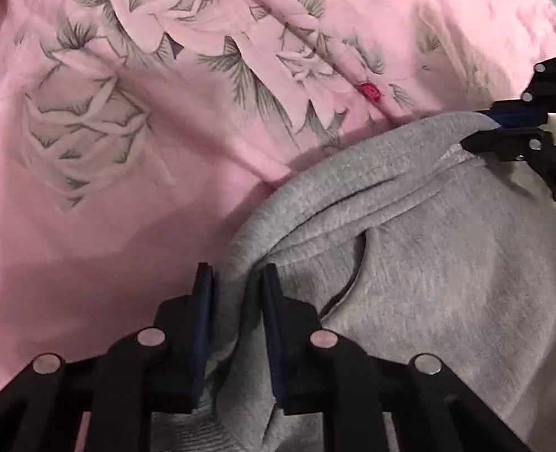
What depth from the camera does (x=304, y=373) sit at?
0.075 m

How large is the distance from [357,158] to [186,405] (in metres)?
0.120

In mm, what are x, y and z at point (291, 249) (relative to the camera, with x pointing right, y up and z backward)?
(5, -9, -137)

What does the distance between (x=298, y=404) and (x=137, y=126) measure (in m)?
0.119

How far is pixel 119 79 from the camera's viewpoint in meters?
0.128

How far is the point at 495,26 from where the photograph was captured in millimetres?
277

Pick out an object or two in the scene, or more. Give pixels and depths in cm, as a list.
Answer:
- grey sweatpants (458, 273): 17.1 cm

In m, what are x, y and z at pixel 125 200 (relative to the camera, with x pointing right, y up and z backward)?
(-0.060, 0.009, -0.126)

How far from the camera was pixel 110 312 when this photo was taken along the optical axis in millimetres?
117

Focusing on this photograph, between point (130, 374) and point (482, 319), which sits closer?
point (130, 374)

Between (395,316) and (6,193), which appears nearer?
(6,193)

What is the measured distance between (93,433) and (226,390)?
6.9 centimetres

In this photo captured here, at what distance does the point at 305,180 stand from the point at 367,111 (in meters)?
0.076

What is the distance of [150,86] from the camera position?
0.439ft

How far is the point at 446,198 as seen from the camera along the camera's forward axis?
0.181 meters

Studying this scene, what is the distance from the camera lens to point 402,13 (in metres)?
0.213

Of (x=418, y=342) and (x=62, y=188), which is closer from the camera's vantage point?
(x=62, y=188)

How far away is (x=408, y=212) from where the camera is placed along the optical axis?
0.167 metres
